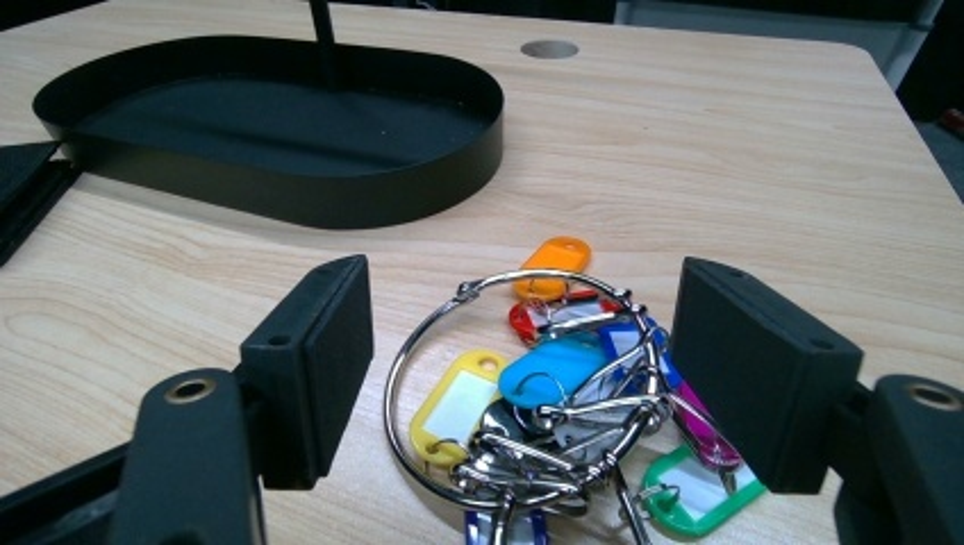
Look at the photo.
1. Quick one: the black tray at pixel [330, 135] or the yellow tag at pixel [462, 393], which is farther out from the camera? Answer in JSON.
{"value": "black tray"}
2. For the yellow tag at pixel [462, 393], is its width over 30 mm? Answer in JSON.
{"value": false}
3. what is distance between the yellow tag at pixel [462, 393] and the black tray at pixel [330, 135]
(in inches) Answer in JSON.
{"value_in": 8.3}
